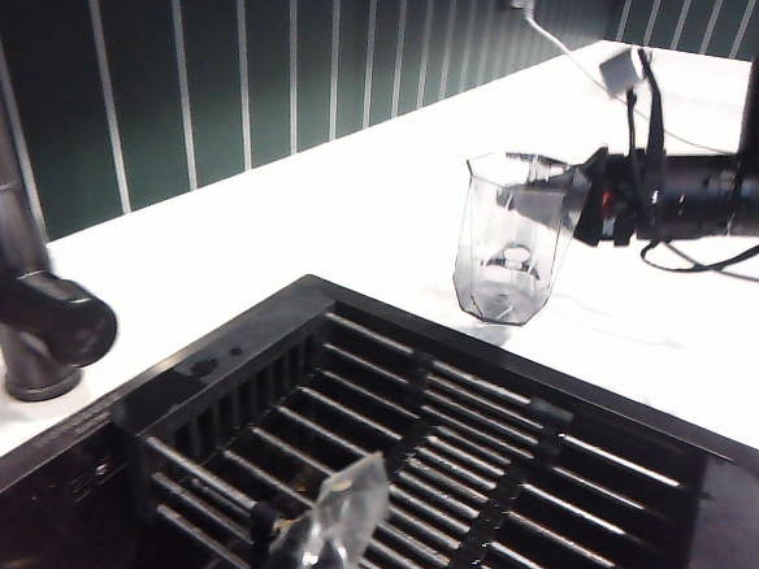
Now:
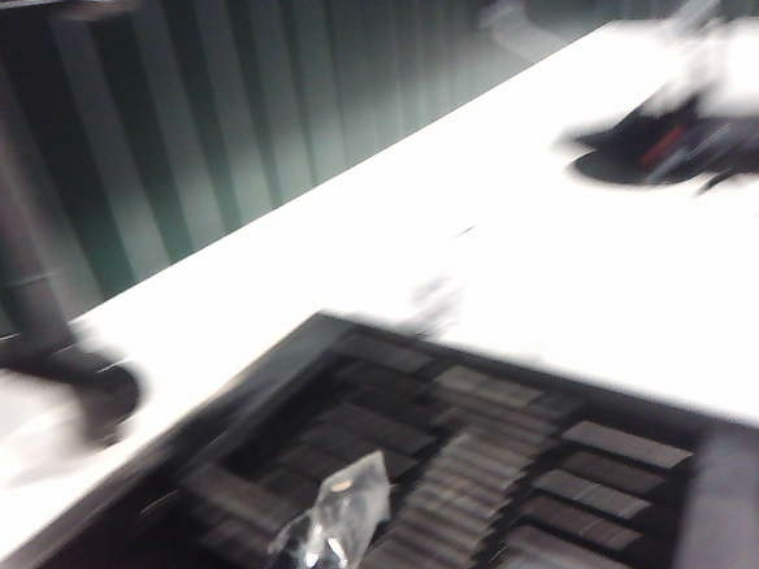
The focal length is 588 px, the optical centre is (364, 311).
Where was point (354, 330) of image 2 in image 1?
[340, 305]
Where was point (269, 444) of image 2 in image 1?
[239, 416]
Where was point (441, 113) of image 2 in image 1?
[439, 99]
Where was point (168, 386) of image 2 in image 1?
[130, 339]
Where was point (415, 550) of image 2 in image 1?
[392, 547]
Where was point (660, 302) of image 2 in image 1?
[658, 315]
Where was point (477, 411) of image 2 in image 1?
[467, 405]
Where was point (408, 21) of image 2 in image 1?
out of view
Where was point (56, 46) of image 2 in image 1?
out of view
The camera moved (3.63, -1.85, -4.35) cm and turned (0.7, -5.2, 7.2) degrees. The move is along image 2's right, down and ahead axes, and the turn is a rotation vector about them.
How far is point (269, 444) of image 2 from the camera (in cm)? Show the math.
In image 1: (239, 416)
Lens distortion: small
With the camera's turn undone = (239, 416) rotated by (-0.7, 5.2, -7.2) degrees = (308, 433)
Shift in x = 308 - 269 = 39 px
Pixels from centre = 308 - 364 = -56 px
Depth = (focal length · move right - pixels from centre · move ahead) / shift = (588 · 3.63 - (-56) · (-4.35)) / 39 = (2134.44 - 243.6) / 39 = 1890.84 / 39 = 48.5 cm
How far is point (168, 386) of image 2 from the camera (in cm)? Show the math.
In image 1: (130, 339)
Lens distortion: small
With the camera's turn undone = (130, 339) rotated by (-0.7, 5.2, -7.2) degrees = (195, 370)
Shift in x = 195 - 168 = 27 px
Pixels from centre = 195 - 364 = -169 px
Depth = (focal length · move right - pixels from centre · move ahead) / shift = (588 · 3.63 - (-169) · (-4.35)) / 27 = (2134.44 - 735.15) / 27 = 1399.29 / 27 = 51.8 cm
